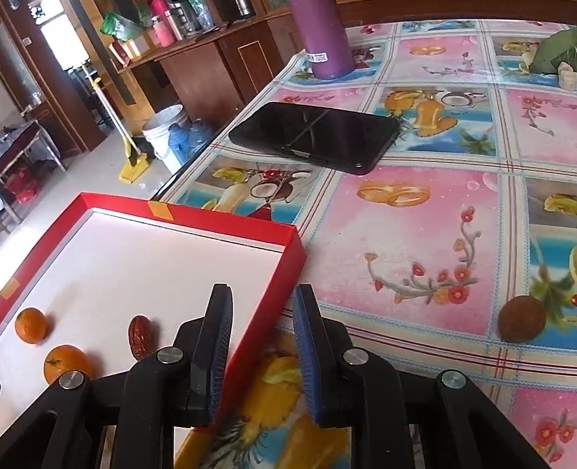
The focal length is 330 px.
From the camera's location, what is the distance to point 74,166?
296.1cm

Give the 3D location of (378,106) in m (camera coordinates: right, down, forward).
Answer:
(0.098, -0.133, 0.318)

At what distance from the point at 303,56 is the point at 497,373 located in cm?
48.6

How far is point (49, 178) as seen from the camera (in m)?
3.051

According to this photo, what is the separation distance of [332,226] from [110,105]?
7.561 feet

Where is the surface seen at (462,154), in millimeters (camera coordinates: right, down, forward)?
(142, -61, 231)

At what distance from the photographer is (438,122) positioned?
26.8cm

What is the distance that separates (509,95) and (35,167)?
4.426m

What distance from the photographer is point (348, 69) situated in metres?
0.399

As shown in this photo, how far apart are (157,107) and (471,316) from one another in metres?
2.156

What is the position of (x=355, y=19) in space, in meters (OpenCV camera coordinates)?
(0.275, -0.807, 1.032)

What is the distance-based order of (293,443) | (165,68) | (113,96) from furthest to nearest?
(113,96), (165,68), (293,443)

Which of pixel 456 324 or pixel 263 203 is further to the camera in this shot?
pixel 263 203

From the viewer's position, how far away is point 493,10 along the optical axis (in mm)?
747

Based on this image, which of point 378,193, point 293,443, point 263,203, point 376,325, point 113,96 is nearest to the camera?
point 293,443

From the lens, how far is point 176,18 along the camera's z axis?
136.8 cm

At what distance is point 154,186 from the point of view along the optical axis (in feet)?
6.435

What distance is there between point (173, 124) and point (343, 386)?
1.783m

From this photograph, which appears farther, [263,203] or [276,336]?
[263,203]

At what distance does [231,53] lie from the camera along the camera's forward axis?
4.156 feet

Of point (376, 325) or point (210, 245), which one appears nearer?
point (376, 325)

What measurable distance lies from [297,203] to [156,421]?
212 mm

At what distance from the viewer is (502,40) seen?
1.060ft
